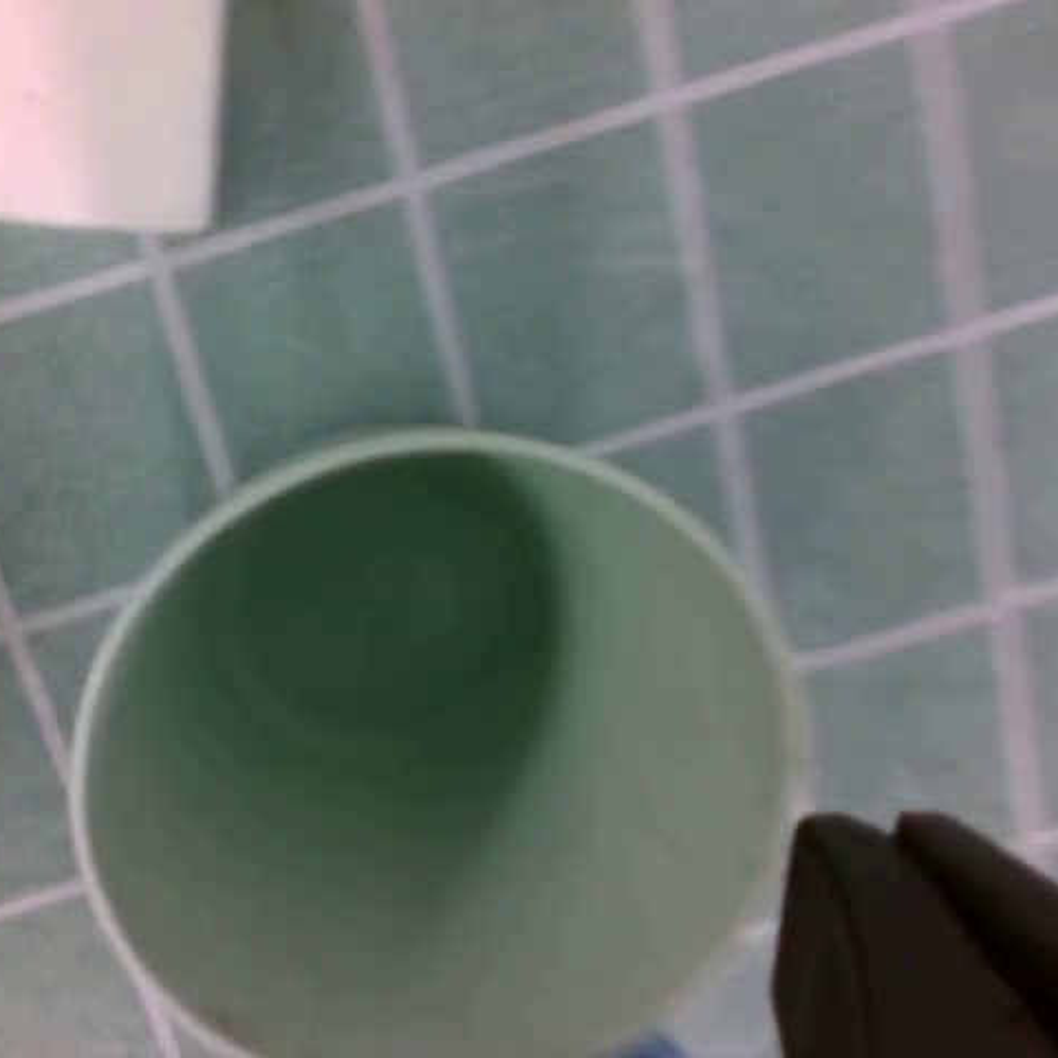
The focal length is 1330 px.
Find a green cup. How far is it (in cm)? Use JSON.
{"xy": [437, 765], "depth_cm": 21.2}
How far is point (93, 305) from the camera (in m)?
0.199
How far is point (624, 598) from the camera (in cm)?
18.3
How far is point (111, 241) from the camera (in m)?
0.197
